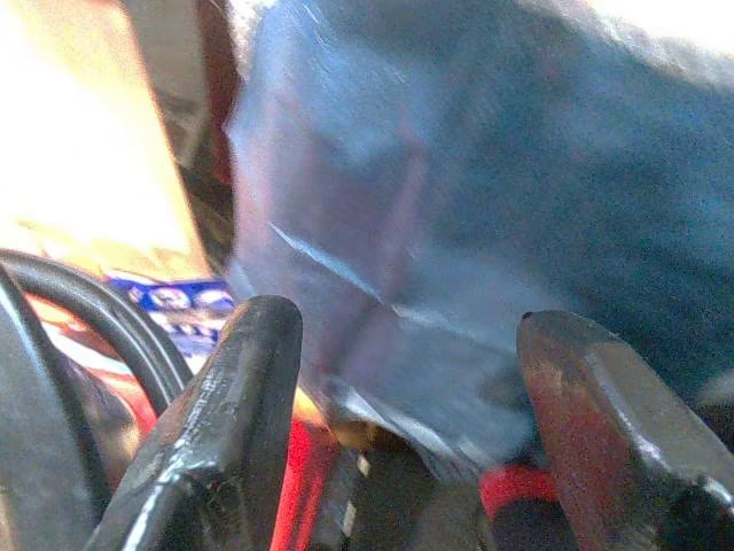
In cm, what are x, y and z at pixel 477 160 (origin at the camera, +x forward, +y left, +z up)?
(20.9, -4.7, 5.0)

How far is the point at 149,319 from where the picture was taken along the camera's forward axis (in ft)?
0.534

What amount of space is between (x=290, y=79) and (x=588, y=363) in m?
0.215

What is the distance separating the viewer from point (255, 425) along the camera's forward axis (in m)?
0.063

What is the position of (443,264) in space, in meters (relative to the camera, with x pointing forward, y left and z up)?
(0.280, -0.043, 0.004)

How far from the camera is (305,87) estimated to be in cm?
22.9

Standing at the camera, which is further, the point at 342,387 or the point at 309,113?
the point at 342,387

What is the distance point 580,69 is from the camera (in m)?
0.159

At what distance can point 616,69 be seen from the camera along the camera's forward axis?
15.2 centimetres

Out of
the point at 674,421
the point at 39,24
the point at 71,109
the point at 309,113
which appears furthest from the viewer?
the point at 71,109

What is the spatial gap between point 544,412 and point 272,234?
318mm

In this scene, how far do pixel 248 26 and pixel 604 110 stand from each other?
0.718 ft

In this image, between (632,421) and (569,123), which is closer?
(632,421)

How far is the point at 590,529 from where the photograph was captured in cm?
7.1

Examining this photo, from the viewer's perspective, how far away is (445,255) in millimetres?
272

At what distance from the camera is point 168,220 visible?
0.603m

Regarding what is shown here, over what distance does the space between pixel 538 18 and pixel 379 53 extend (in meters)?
0.066

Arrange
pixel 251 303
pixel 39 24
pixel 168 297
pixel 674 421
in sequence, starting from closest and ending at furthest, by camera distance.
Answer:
pixel 674 421 → pixel 251 303 → pixel 39 24 → pixel 168 297

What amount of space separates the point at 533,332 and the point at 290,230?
27.2 cm

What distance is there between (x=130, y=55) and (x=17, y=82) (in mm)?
148

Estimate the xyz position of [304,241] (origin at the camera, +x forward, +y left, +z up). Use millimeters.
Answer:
(340, 49, 21)

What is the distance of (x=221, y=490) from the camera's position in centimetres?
5.7
